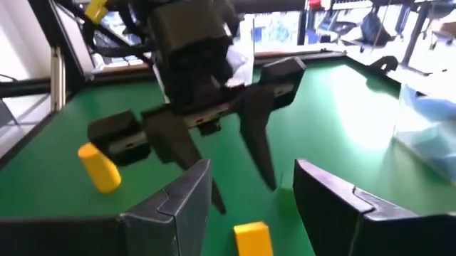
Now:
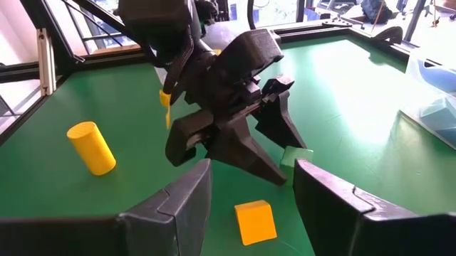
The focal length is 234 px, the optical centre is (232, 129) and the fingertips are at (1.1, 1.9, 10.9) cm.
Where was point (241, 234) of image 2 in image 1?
[239, 254]
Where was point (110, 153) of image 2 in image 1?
[117, 172]
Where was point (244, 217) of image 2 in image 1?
[242, 238]
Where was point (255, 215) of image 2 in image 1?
[253, 236]
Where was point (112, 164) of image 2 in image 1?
[117, 183]
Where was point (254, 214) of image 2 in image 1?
[253, 235]
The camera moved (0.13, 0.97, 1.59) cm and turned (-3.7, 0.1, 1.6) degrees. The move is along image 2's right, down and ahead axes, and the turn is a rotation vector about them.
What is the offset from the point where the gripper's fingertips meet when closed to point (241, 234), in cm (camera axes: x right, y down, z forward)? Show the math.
Same point in image 1: (239, 254)
Lens distortion: small
Without the rotation = (239, 254) rotated by (3.7, -0.1, -1.6) degrees = (242, 235)
Parallax in x = 242 - 241 = 1 px, too small to triangulate
Depth by eye ≈ 20.1 cm
Right of the camera = (x - centre x) · depth / focal length = (241 - 232) · 20.1 / 234 = 0.8 cm
Down from the camera = (y - centre y) · depth / focal length = (234 - 129) · 20.1 / 234 = 9.0 cm
Offset = (right, down, depth) - fingertips = (0.8, 9.0, 20.1) - (1.1, 1.9, 10.9) = (-0.3, 7.1, 9.2) cm
If I closed now, would that point be between the fingertips? no
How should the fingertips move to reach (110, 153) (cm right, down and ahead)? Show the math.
Same point in image 1: (117, 172)
Lens distortion: small
Without the rotation = (117, 172) rotated by (3.7, -0.1, -1.6) degrees = (119, 160)
Parallax in x = 119 - 110 = 9 px, too small to triangulate
Depth by eye ≈ 28.3 cm
Right of the camera = (x - centre x) · depth / focal length = (110 - 232) · 28.3 / 234 = -14.8 cm
Down from the camera = (y - centre y) · depth / focal length = (153 - 129) · 28.3 / 234 = 2.9 cm
Offset = (right, down, depth) - fingertips = (-14.8, 2.9, 28.3) - (1.1, 1.9, 10.9) = (-15.9, 1.0, 17.4) cm
If I closed now, would that point be between the fingertips? no
